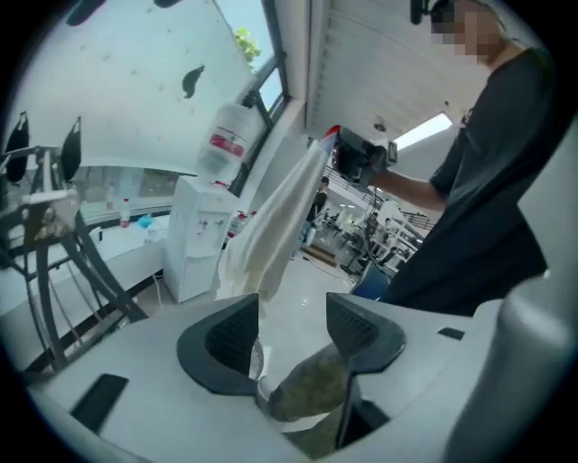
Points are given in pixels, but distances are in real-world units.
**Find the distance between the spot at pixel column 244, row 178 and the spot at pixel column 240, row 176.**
0.069 m

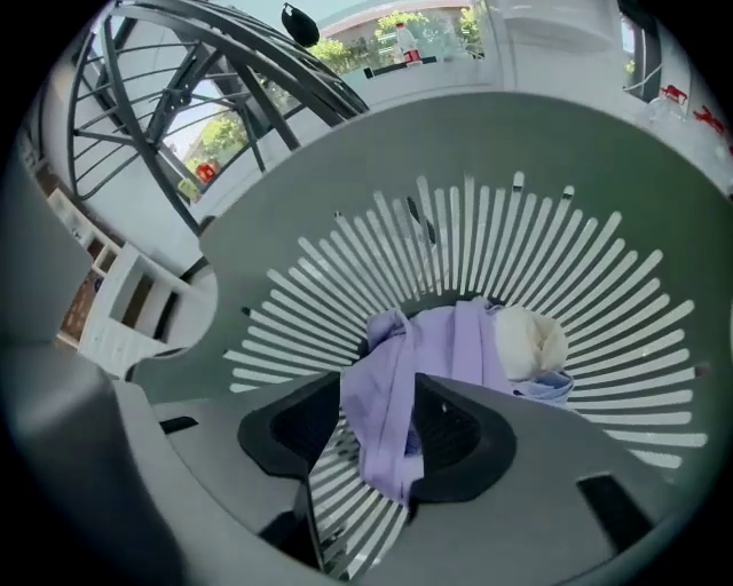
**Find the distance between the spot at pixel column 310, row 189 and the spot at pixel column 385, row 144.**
0.062 m

